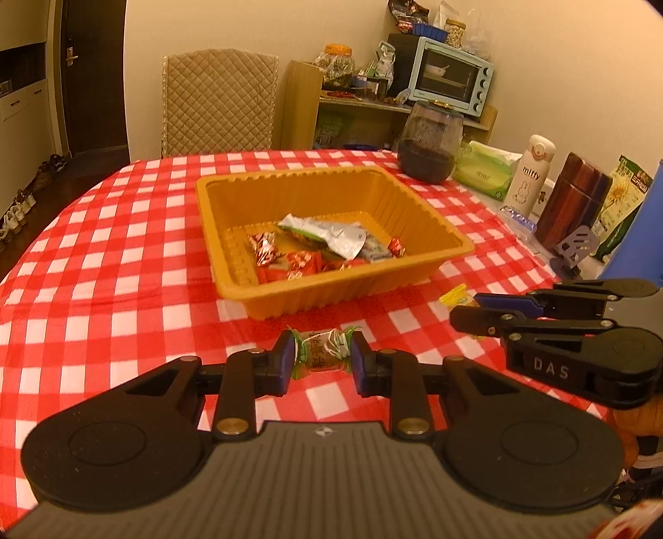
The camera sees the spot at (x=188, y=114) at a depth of 96 centimeters.
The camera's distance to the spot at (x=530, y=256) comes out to 45 centimeters.
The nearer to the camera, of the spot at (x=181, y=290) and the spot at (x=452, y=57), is the spot at (x=181, y=290).
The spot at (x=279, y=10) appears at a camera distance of 98 centimeters.
